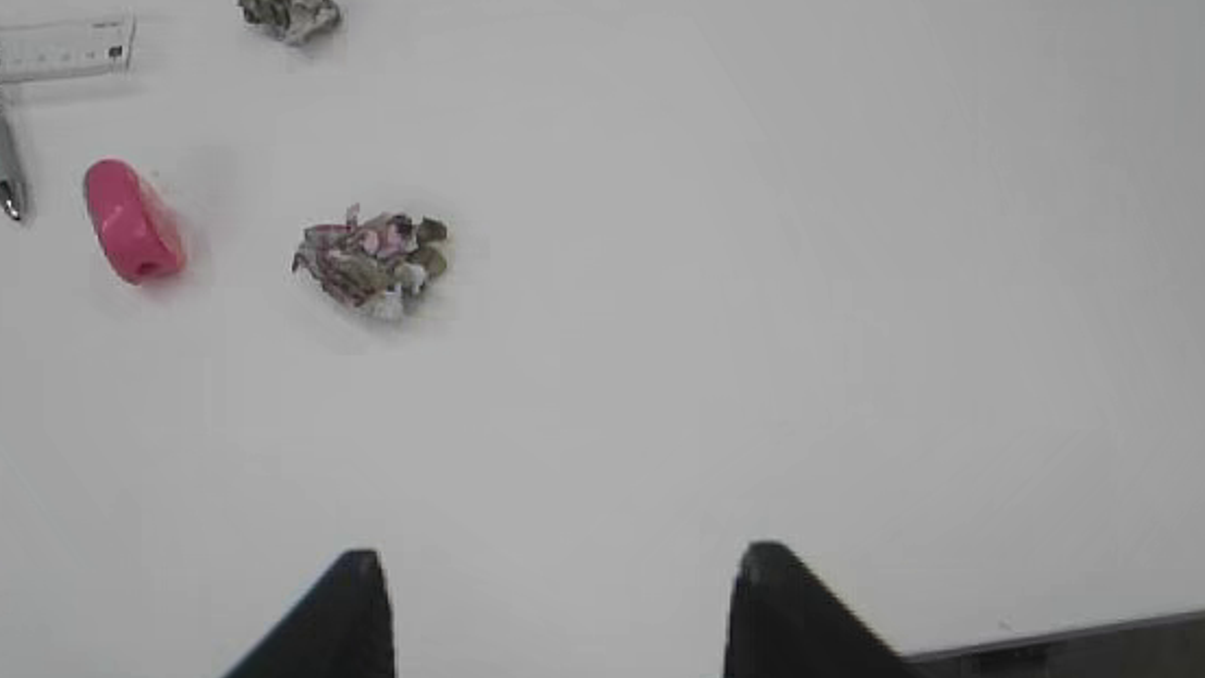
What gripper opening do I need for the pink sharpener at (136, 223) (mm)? 26
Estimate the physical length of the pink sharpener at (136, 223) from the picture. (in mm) 44
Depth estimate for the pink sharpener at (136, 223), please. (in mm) 361
